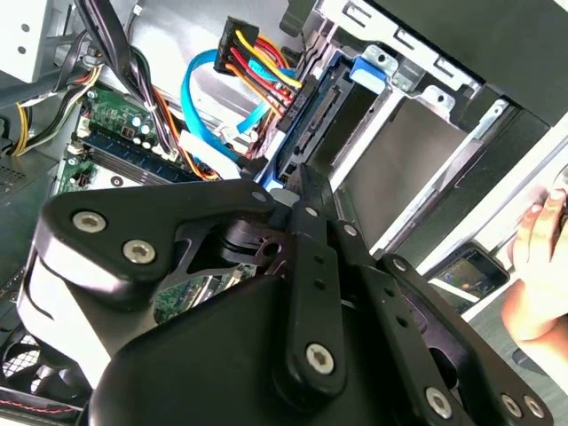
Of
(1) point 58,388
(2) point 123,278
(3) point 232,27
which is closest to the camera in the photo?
(2) point 123,278

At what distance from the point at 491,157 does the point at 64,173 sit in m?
0.36

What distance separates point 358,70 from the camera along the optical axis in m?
0.16

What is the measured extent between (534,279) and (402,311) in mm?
397

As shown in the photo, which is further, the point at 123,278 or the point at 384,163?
the point at 384,163

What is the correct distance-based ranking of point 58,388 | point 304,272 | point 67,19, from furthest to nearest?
point 58,388, point 67,19, point 304,272

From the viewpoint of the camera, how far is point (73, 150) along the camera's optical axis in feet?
1.02

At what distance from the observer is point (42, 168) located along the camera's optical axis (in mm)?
328

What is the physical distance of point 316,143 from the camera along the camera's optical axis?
7.34 inches

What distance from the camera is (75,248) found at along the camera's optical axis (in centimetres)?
6.5

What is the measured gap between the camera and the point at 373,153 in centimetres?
32.1

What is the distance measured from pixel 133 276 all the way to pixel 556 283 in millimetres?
454

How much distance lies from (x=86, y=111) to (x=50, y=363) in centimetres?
23.2

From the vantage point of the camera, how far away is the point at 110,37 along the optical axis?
187 millimetres

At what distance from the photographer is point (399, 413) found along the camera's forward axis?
0.07 meters

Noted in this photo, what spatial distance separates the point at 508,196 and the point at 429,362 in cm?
36.9

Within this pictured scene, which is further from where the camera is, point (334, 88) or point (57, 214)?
point (334, 88)

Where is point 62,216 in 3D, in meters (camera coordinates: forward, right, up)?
(0.068, -0.043, -0.001)

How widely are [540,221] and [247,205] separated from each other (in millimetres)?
376

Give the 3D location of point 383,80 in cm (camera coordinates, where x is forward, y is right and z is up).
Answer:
(16.1, 4.6, 6.0)

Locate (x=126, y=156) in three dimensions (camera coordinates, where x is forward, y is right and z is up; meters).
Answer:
(0.307, -0.138, 0.048)

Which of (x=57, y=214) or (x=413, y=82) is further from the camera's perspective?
(x=413, y=82)

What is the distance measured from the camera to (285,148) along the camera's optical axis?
0.645 feet
